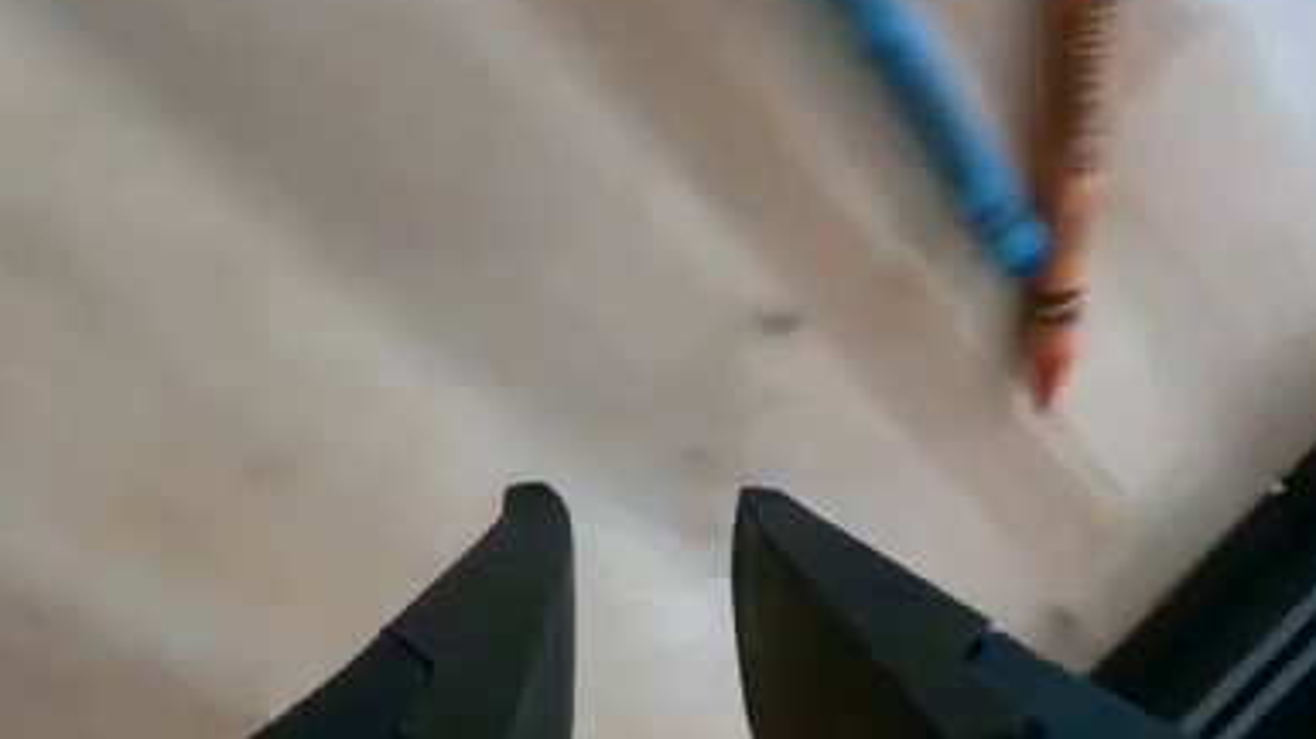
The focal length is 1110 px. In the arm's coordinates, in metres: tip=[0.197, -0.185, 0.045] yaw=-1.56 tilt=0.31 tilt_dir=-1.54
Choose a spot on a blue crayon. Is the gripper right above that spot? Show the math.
Blue crayon: pixel (883, 18)
Spot straight below the gripper: (518, 341)
Offset right in the picture ≈ 0.052 m
Offset up in the picture ≈ 0.044 m
Picture right, in the arm's axes = (cos(yaw), sin(yaw)) = (cos(-1.56), sin(-1.56)) = (0.011, -1.000)
Picture up, in the arm's axes = (-sin(yaw), cos(yaw)) = (1.000, 0.011)
Move = offset right × picture right + offset up × picture up = 0.052 × (0.011, -1.000) + 0.044 × (1.000, 0.011) = (0.045, -0.052) m
Target = tip + move = (0.197, -0.185) + (0.045, -0.052) = (0.242, -0.237) m
Distance to move = √(0.045² + (-0.052)²) = 0.069 m
Lined up (within 0.02 m)? 0.069 ≥ 0.02, so no
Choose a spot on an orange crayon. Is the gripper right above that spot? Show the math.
Orange crayon: pixel (1075, 56)
Spot straight below the gripper: (518, 341)
Offset right in the picture ≈ 0.087 m
Offset up in the picture ≈ 0.038 m
Picture right, in the arm's axes = (cos(yaw), sin(yaw)) = (cos(-1.56), sin(-1.56)) = (0.011, -1.000)
Picture up, in the arm's axes = (-sin(yaw), cos(yaw)) = (1.000, 0.011)
Move = offset right × picture right + offset up × picture up = 0.087 × (0.011, -1.000) + 0.038 × (1.000, 0.011) = (0.039, -0.087) m
Target = tip + move = (0.197, -0.185) + (0.039, -0.087) = (0.236, -0.272) m
Distance to move = √(0.039² + (-0.087)²) = 0.095 m
Lined up (within 0.02 m)? 0.095 ≥ 0.02, so no
